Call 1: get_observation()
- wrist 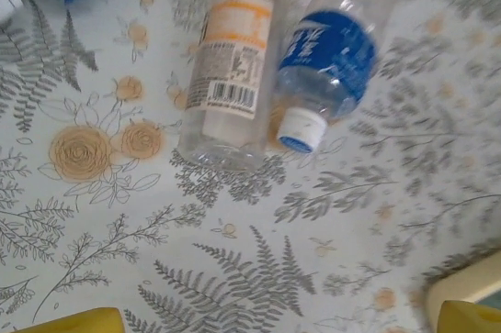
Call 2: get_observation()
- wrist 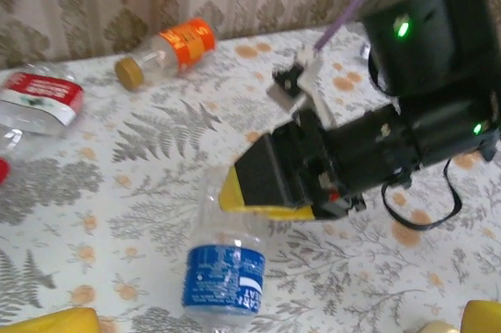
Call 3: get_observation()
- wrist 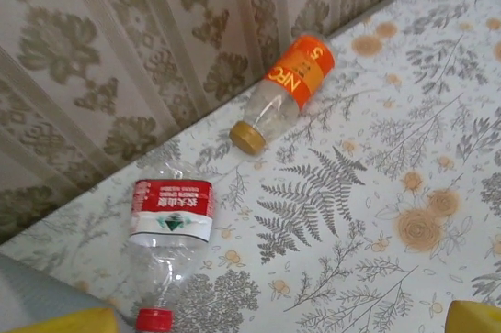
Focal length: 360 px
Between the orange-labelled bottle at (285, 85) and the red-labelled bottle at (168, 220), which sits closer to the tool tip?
The red-labelled bottle
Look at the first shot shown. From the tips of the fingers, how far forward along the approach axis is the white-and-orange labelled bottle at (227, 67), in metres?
0.162m
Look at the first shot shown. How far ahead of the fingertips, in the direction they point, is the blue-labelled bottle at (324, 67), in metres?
0.172m
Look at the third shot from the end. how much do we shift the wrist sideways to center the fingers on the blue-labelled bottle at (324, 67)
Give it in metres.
0.031m to the right
